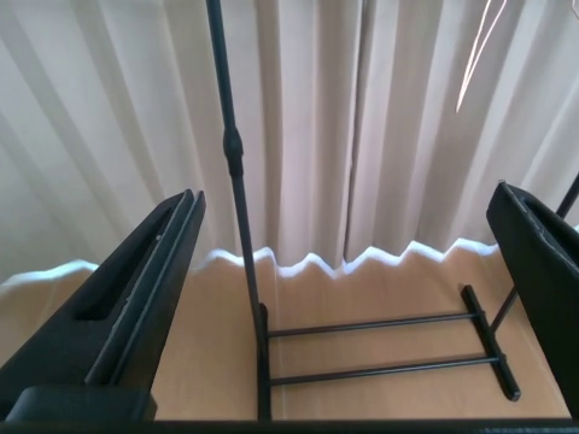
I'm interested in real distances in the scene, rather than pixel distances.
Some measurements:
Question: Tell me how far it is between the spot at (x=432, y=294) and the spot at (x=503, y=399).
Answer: I'd say 407 millimeters.

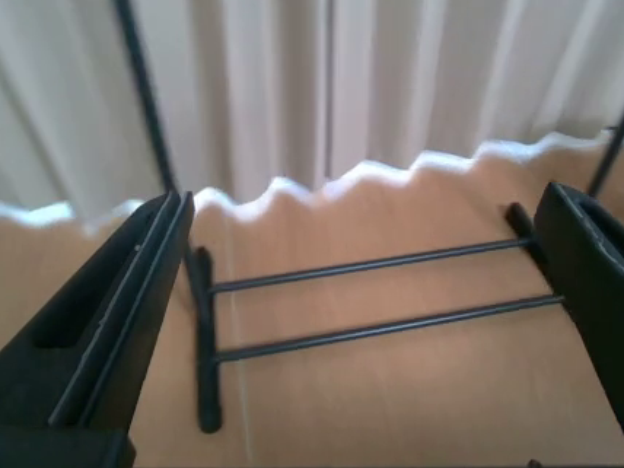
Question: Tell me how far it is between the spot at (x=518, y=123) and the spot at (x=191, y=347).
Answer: I'd say 1012 millimeters.

